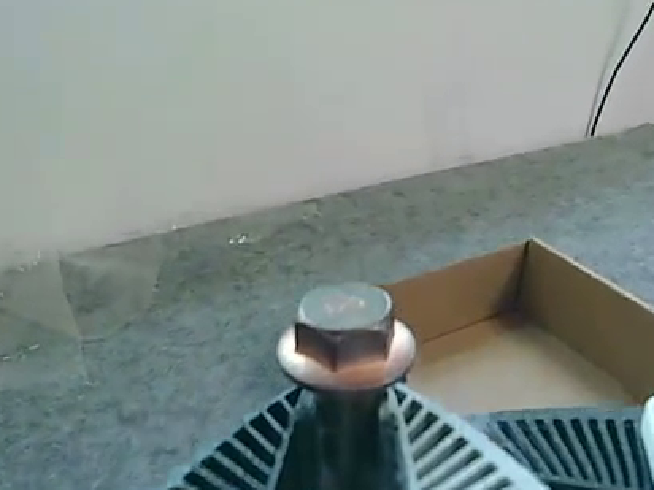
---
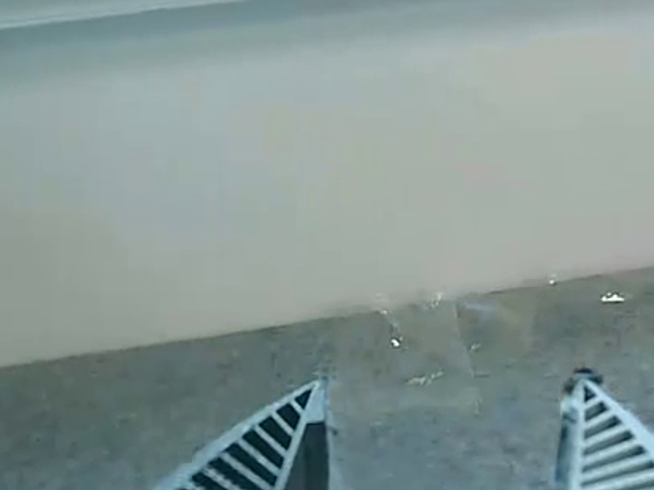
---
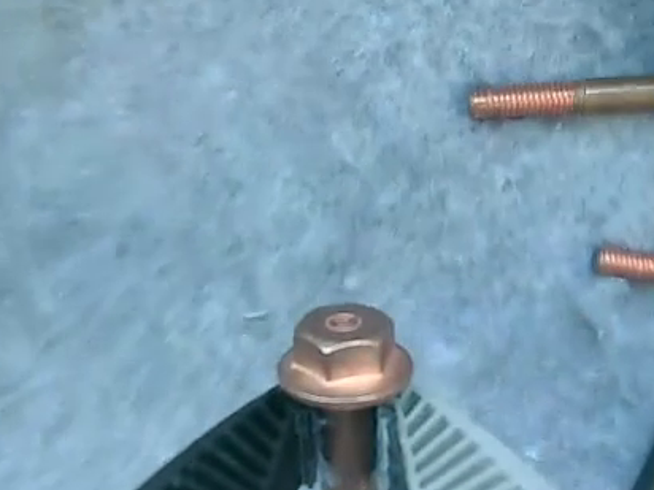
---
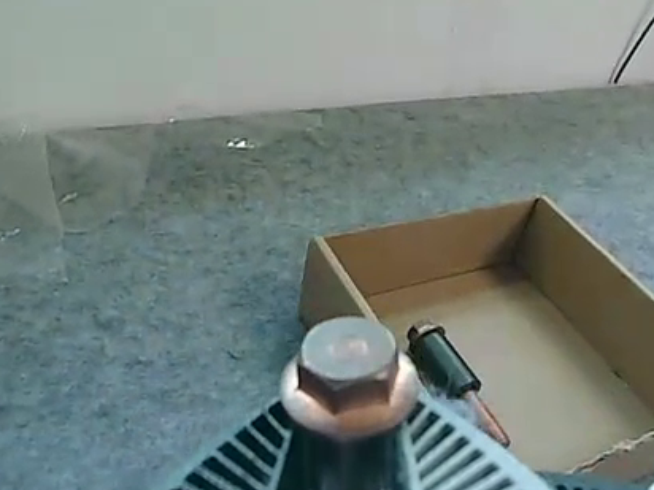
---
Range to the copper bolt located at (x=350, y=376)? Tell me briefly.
4.4 inches, roughly.
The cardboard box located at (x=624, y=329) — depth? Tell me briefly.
Its depth is about 14.4 inches.
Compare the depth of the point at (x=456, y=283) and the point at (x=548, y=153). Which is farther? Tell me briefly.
the point at (x=548, y=153)
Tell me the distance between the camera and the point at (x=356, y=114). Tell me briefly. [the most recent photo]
That's 22.0 inches.
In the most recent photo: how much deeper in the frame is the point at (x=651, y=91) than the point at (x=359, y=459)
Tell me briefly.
About 22.9 inches further away.
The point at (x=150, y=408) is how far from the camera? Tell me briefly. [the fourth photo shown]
I'd estimate 12.6 inches.
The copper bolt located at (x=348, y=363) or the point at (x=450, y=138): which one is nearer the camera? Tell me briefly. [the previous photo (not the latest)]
That's the copper bolt located at (x=348, y=363).
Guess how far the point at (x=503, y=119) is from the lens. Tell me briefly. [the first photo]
It's 25.9 inches away.
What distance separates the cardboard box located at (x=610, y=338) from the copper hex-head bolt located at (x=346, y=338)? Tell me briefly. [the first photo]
Roughly 12.3 inches in a straight line.
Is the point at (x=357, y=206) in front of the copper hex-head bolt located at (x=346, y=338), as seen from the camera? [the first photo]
No.
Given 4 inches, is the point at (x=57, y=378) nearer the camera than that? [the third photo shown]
No.
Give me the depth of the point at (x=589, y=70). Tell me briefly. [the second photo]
19.6 inches or so.
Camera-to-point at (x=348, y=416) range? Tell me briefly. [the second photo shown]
About 17.7 inches.
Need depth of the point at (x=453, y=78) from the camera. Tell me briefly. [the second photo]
It's about 19.5 inches away.
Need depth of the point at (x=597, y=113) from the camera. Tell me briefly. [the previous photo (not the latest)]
It's 7.4 inches away.
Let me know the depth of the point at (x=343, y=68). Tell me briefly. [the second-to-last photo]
7.7 inches or so.
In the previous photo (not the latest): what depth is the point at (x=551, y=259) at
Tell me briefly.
Roughly 8.0 inches.
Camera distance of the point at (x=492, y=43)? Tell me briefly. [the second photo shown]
19.2 inches, roughly.
